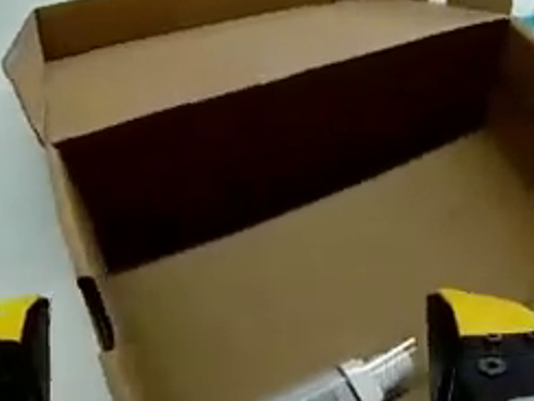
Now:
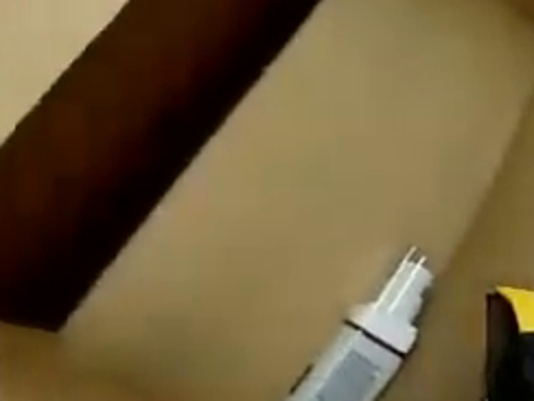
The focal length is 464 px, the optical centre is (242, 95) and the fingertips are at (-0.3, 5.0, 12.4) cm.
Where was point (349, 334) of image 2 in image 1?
[335, 376]
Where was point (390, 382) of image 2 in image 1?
out of view
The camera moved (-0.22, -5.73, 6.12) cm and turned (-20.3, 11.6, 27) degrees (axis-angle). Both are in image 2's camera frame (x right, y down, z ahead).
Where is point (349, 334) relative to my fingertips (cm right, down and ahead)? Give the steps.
Same point in image 1: (335, 376)
Lens distortion: noticeable, but triangulation still works here
With the camera's turn undone = (335, 376) rotated by (20.3, -11.6, -27) degrees = (302, 144)
Parallax in y = 144 - 334 = -190 px
Pixels from centre = 144 - 95 = 49 px
Depth = (focal length * move down - pixels from centre * move ahead) / parallax = (464 * (-5.73) - 49 * 6.12) / (-190) = (-2658.72 - 299.88) / (-190) = -2958.6 / (-190) = 15.6 cm
Right of the camera ≈ 4.1 cm
Down from the camera ≈ 9.0 cm
Offset = (right, down, depth) - fingertips = (4.1, 9.0, 15.6) - (-0.3, 5.0, 12.4) = (4.4, 4.0, 3.2) cm
Is that point where the fingertips would close? no
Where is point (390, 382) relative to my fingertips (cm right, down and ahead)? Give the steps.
Same point in image 1: out of view, so can't triangulate
Estimated depth ≈ 14.9 cm
Right of the camera ≈ 5.8 cm
Down from the camera ≈ 11.2 cm
Offset = (right, down, depth) - fingertips = (5.8, 11.2, 14.9) - (-0.3, 5.0, 12.4) = (6.1, 6.2, 2.5) cm
Is that point where the fingertips would close? no
